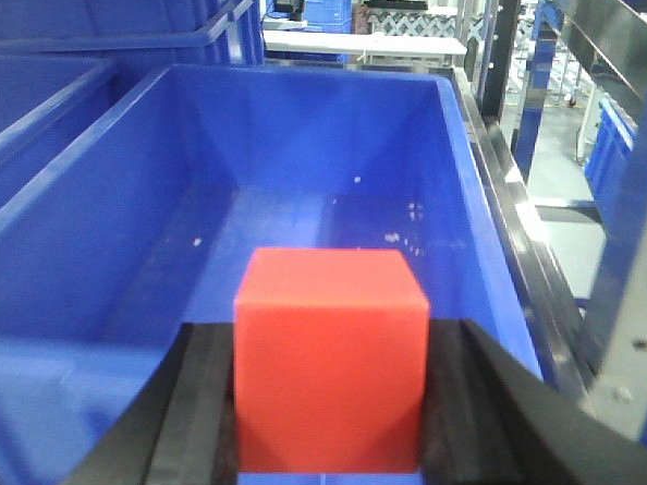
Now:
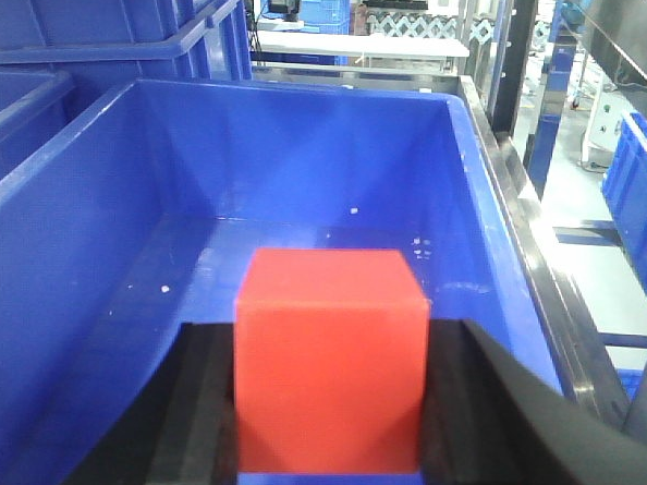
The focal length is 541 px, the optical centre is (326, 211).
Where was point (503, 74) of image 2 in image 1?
[491, 65]
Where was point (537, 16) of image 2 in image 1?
[520, 15]
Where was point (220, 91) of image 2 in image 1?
[242, 74]
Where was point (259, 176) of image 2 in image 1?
[275, 149]
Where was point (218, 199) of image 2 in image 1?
[239, 171]
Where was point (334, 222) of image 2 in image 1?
[340, 190]
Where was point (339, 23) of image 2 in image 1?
[341, 22]
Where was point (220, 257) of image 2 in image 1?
[241, 220]
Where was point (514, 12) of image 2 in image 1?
[500, 9]
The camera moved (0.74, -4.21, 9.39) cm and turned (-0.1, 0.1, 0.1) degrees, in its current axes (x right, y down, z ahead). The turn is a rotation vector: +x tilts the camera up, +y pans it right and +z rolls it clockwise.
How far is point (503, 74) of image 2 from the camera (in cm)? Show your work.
Match in image 1: (491, 65)
Lens distortion: small
Corrected for the turn = (491, 65) rotated by (0.1, -0.1, -0.1) degrees = (490, 64)
Parallax in x = 490 - 503 = -13 px
Pixels from centre = 490 - 326 = 164 px
Depth = (focal length · move right - pixels from centre · move ahead) / parallax = (541 · 0.74 - 164 · 9.39) / (-13) = (400.34 - 1539.96) / (-13) = -1139.62 / (-13) = 87.7 cm
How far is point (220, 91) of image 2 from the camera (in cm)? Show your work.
Match in image 1: (242, 74)
Lens distortion: small
Corrected for the turn = (242, 74) rotated by (0.1, -0.1, -0.1) degrees = (241, 73)
Parallax in x = 241 - 220 = 21 px
Pixels from centre = 241 - 326 = -85 px
Depth = (focal length · move right - pixels from centre · move ahead) / parallax = (541 · 0.74 - (-85) · 9.39) / 21 = (400.34 - (-798.15)) / 21 = 1198.49 / 21 = 57.1 cm
